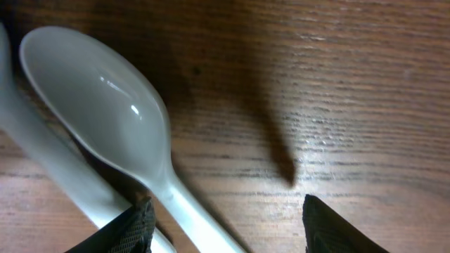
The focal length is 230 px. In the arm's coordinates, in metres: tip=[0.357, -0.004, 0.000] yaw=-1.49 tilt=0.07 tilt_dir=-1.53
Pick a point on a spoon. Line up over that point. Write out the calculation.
Spoon: pixel (103, 100)
Where the gripper would land: (221, 192)
Error right in the picture ≈ -0.038 m
Error up in the picture ≈ 0.048 m
Picture right, in the arm's axes = (cos(yaw), sin(yaw)) = (cos(-1.49), sin(-1.49)) = (0.081, -0.997)
Picture up, in the arm's axes = (-sin(yaw), cos(yaw)) = (0.997, 0.081)
Move = error right × picture right + error up × picture up = -0.038 × (0.081, -0.997) + 0.048 × (0.997, 0.081) = (0.045, 0.042) m
Target = tip + move = (0.357, -0.004) + (0.045, 0.042) = (0.402, 0.038) m
Length of the move = √(0.045² + 0.042²) = 0.062 m
Lined up before the move (within 0.02 m)? 0.062 ≥ 0.02, so no
